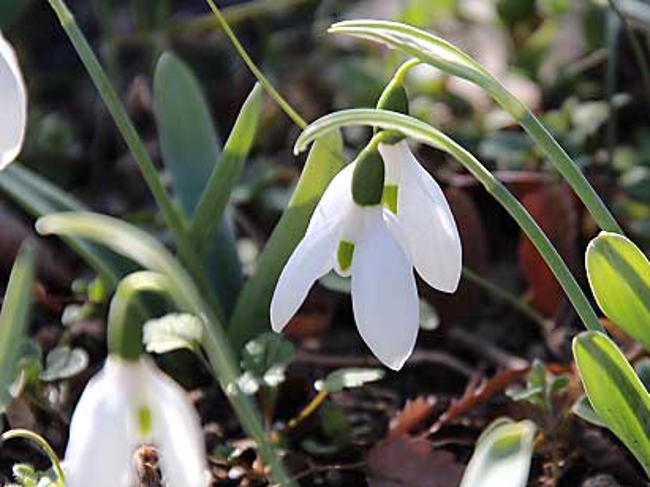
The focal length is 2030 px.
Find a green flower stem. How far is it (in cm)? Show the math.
Location: (479, 173)
Endpoints: (350, 109), (600, 324)
Span in the image = √((600 - 350)² + (324 - 109)²) = 330 px
Real span ≈ 4.6 cm
Distance from the camera = focal length × real span / span in the image = 2030 × 4.6 / 330 = 28.3 cm
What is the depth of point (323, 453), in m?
0.35
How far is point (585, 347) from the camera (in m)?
0.28
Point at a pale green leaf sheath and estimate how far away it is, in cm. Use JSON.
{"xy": [641, 435], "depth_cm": 29.3}
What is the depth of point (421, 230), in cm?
29.1
